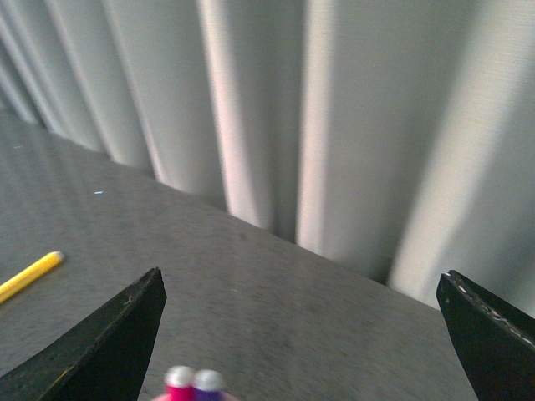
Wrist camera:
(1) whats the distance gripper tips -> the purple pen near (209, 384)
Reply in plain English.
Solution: The gap between the jaw tips and the purple pen near (209, 384) is about 12.4 cm.
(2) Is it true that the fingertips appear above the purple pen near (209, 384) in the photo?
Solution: Yes.
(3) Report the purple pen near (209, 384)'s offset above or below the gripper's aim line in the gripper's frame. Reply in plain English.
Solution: The up/down offset of the purple pen near (209, 384) from the tool axis, in the gripper frame, is 11.1 cm down.
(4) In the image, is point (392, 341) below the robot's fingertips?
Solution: Yes.
